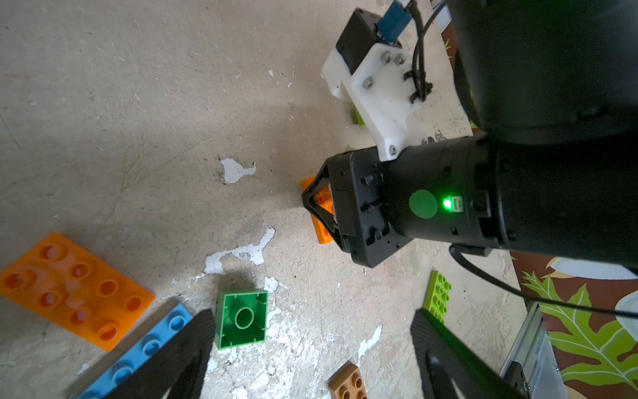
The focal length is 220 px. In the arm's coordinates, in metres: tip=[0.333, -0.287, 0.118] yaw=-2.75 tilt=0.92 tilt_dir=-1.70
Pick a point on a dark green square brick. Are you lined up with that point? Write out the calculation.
Dark green square brick: at (243, 317)
Where the gripper would land, going straight down: (252, 300)
Error right in the picture ≈ -0.005 m
Error up in the picture ≈ -0.010 m
Picture right, in the arm's axes = (cos(yaw), sin(yaw)) = (cos(-2.75), sin(-2.75)) = (-0.924, -0.382)
Picture up, in the arm's axes = (-sin(yaw), cos(yaw)) = (0.382, -0.924)
Move = error right × picture right + error up × picture up = -0.005 × (-0.924, -0.382) + (-0.010) × (0.382, -0.924) = (0.001, 0.011) m
Target = tip + move = (0.333, -0.287) + (0.001, 0.011) = (0.334, -0.276) m
Distance to move = √(0.001² + 0.011²) = 0.011 m
Lined up (within 0.02 m)? 0.011 < 0.02, so yes
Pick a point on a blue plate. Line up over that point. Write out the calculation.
Blue plate: at (144, 349)
Where the gripper would land, going straight down: (252, 300)
Error right in the picture ≈ -0.060 m
Error up in the picture ≈ -0.022 m
Picture right, in the arm's axes = (cos(yaw), sin(yaw)) = (cos(-2.75), sin(-2.75)) = (-0.924, -0.382)
Picture up, in the arm's axes = (-sin(yaw), cos(yaw)) = (0.382, -0.924)
Move = error right × picture right + error up × picture up = -0.060 × (-0.924, -0.382) + (-0.022) × (0.382, -0.924) = (0.047, 0.043) m
Target = tip + move = (0.333, -0.287) + (0.047, 0.043) = (0.380, -0.244) m
Distance to move = √(0.047² + 0.043²) = 0.064 m
Lined up already (within 0.02 m)? 0.064 ≥ 0.02, so no
